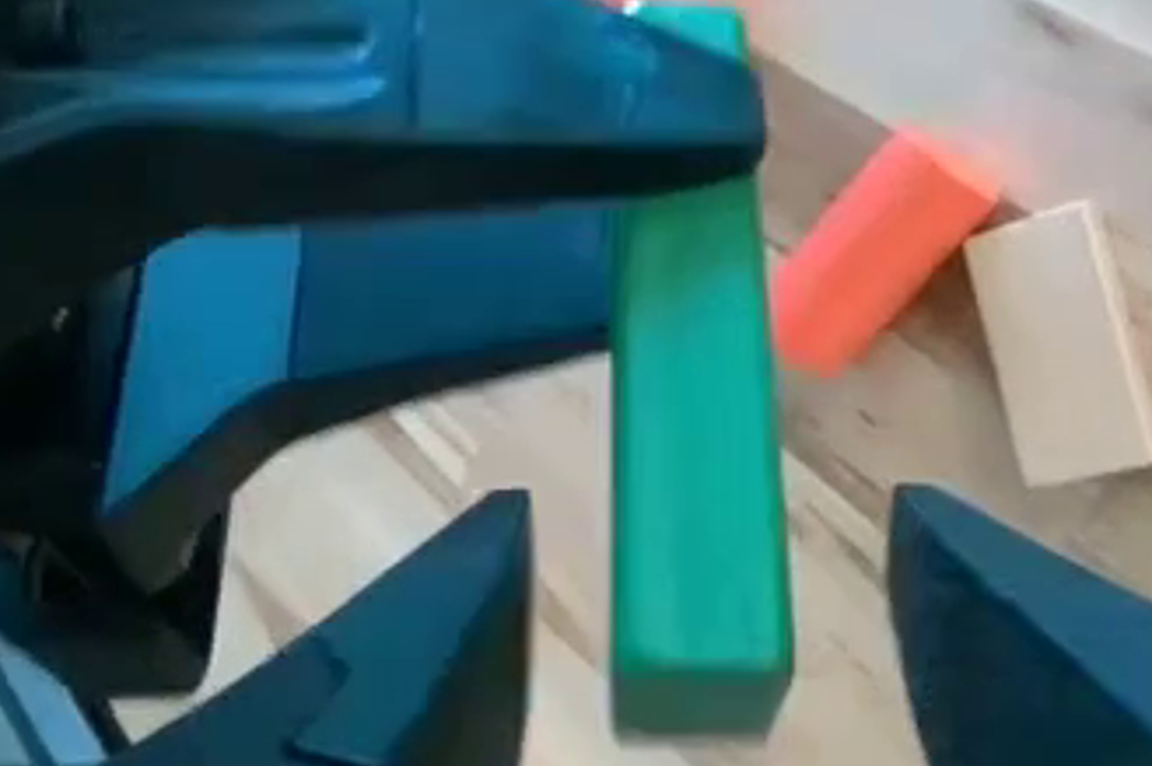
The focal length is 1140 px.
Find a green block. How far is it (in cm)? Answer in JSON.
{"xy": [702, 540], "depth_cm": 9.6}
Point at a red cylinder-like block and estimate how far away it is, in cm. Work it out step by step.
Position in the image: (919, 197)
Opposite edges: (824, 209), (914, 292)
Apparent span = sqrt((914 - 824)^2 + (292 - 209)^2) = 122 px
Actual span ≈ 3.1 cm
Distance = focal length * actual span / apparent span = 1140 * 3.1 / 122 = 29.0 cm
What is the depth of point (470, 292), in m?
0.14
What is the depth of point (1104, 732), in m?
0.07
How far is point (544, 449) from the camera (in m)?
0.37
